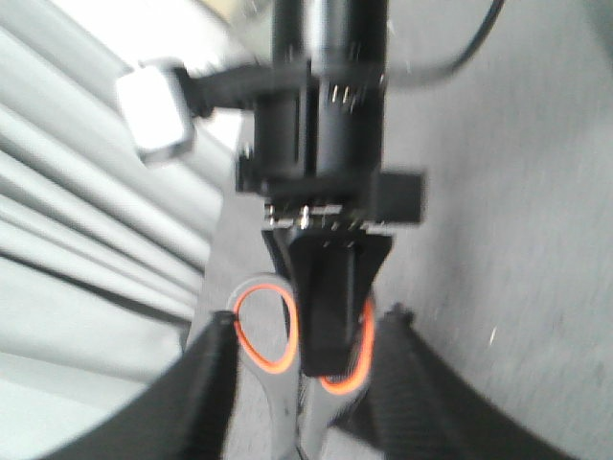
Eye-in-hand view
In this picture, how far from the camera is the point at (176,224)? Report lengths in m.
about 0.813 m
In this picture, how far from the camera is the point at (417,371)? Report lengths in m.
about 0.084 m
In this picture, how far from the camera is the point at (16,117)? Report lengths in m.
about 0.631 m
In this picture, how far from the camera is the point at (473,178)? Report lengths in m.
about 0.537 m
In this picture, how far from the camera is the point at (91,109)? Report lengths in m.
about 0.744 m
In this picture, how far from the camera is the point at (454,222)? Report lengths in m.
about 0.520 m
